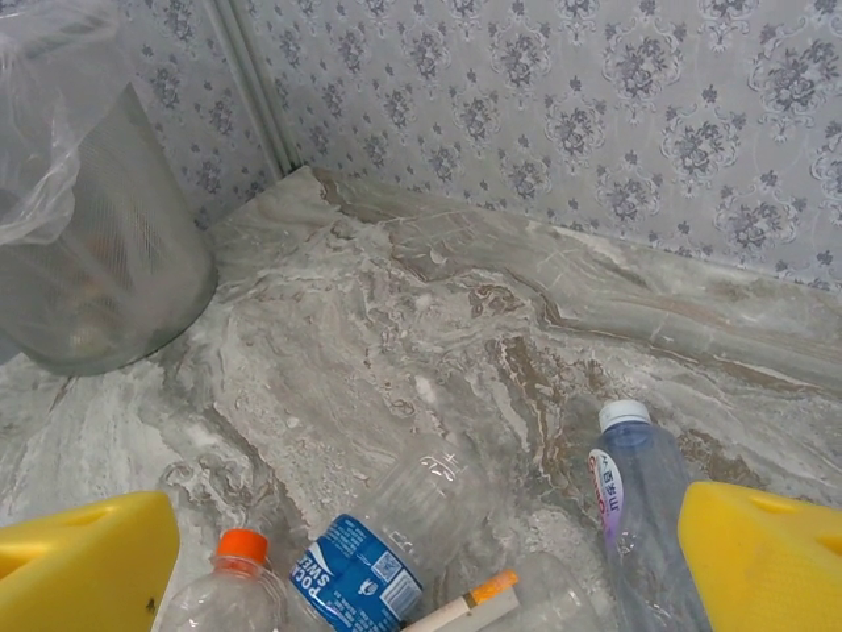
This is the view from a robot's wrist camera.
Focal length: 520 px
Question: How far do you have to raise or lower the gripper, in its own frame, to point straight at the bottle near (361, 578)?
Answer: That's 168mm down, gripper frame.

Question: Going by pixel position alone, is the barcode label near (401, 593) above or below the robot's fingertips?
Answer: In the photo, the barcode label near (401, 593) is below the robot's fingertips.

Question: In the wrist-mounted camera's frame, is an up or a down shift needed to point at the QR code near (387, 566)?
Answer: Move the hand down.

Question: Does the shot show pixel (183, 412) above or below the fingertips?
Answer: In the shot, pixel (183, 412) is above the fingertips.

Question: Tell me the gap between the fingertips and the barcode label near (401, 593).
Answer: About 214mm.

